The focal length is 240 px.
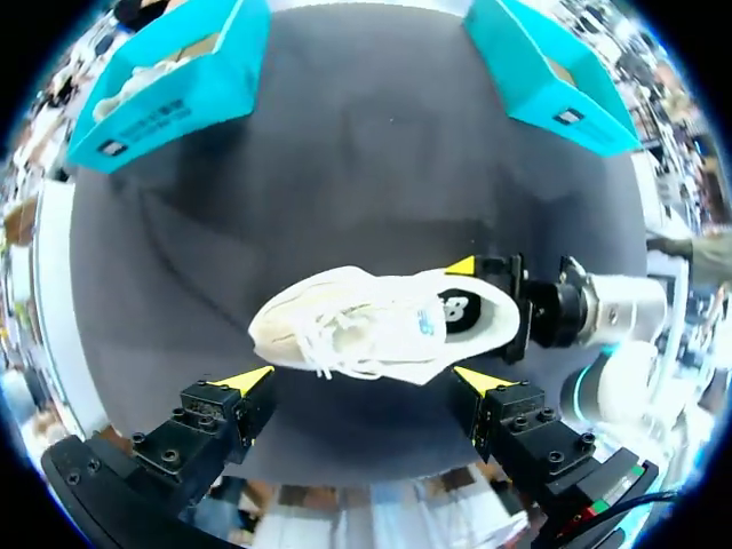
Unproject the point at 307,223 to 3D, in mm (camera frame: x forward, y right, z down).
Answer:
(287, -70, -69)

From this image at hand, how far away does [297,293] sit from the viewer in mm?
246

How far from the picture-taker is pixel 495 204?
30.2 cm

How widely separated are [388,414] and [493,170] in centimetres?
39.6

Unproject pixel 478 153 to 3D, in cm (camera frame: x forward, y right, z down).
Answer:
(29.3, 16.9, -18.6)

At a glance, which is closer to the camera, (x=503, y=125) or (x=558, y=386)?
(x=503, y=125)

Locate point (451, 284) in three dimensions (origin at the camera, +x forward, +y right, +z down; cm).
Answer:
(23.0, 8.6, 0.4)

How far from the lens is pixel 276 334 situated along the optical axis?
0.23m

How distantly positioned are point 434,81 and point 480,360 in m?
0.45

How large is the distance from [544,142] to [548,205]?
5.13 inches

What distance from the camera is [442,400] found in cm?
32.5

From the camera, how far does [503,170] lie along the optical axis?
0.980 ft

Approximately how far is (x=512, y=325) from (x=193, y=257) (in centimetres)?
39.8

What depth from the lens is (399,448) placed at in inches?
12.98

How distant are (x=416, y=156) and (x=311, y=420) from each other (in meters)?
0.40

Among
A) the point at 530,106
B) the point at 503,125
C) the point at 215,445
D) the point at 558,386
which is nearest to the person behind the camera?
the point at 215,445

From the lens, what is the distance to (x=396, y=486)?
338 mm

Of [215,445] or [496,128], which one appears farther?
[496,128]

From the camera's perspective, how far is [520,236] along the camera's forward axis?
0.31 meters

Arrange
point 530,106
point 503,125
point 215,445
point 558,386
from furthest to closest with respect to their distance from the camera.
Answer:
1. point 558,386
2. point 503,125
3. point 530,106
4. point 215,445

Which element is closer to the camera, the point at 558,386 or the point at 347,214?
the point at 347,214

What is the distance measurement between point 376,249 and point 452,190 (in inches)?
5.24

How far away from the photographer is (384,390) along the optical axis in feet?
1.03
